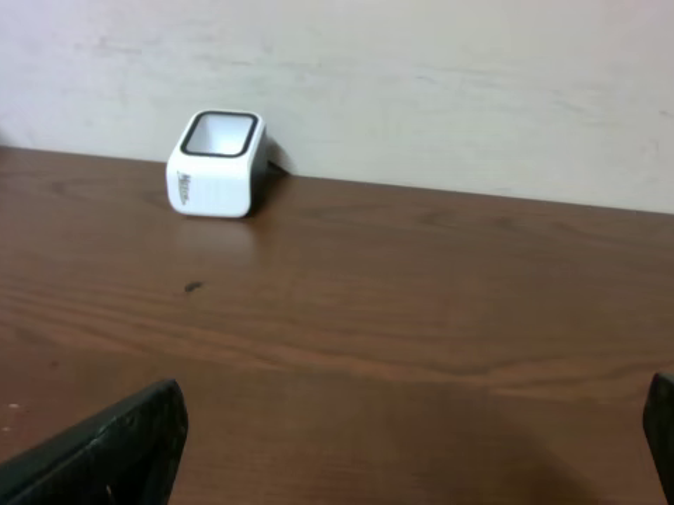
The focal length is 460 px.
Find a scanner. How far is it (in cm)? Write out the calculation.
Position in the image: (218, 164)
Opposite edges: (167, 164), (266, 164)
Span in the image = 266 - 167 = 99 px
Actual span: about 10.1 cm
Distance from the camera = focal length * actual span / span in the image = 460 * 10.1 / 99 = 46.9 cm
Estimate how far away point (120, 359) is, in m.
0.314
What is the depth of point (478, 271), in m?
0.450
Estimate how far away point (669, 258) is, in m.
0.504
